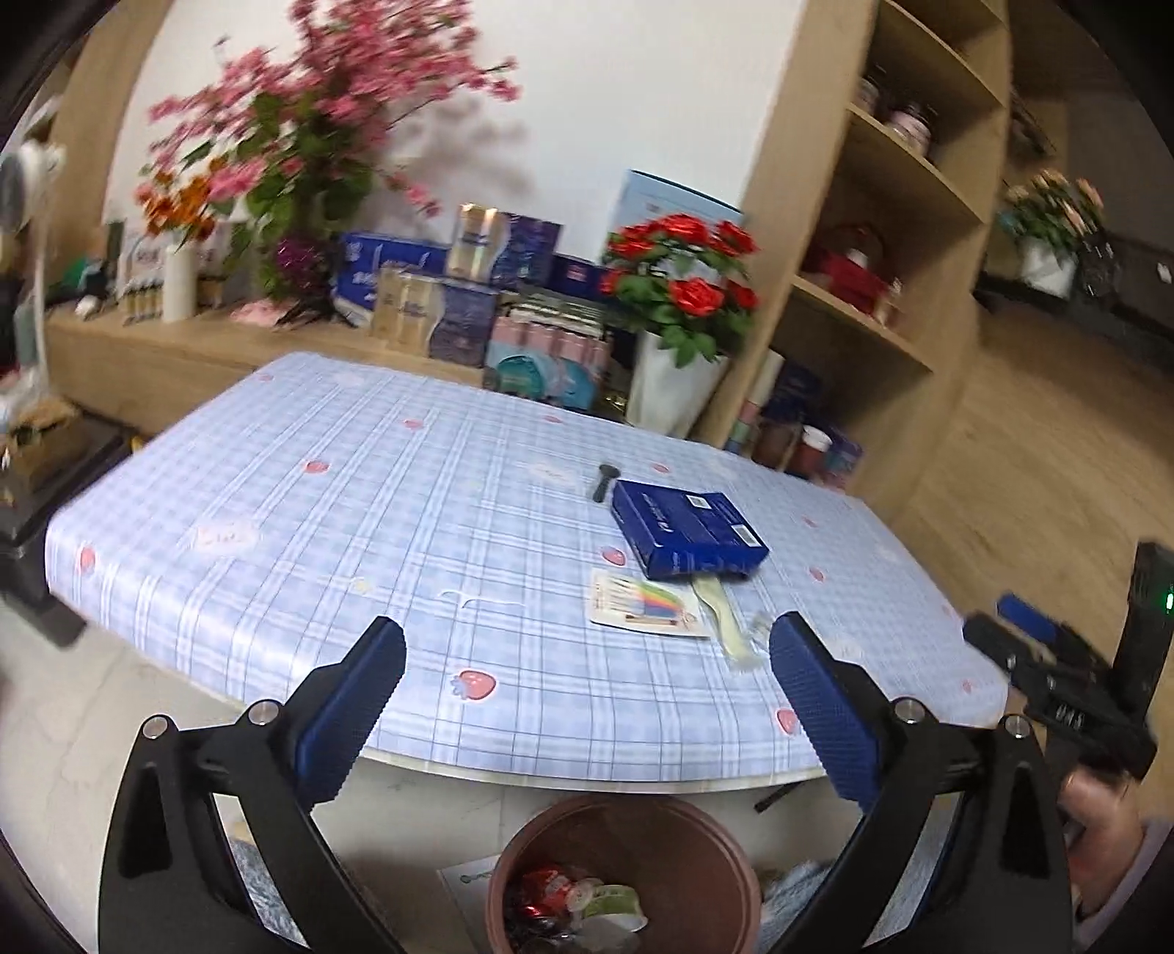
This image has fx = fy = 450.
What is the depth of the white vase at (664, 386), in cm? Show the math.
Actual size: about 14.1 cm
Edge pixels: (634, 376), (707, 400)
Size in the image = sqrt((707 - 634)^2 + (400 - 376)^2) = 77 px
Depth = focal length * actual size / size in the image = 450 * 14.1 / 77 = 82.4 cm
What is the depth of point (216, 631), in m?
0.23
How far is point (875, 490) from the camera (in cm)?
87.4
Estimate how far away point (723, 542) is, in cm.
45.4
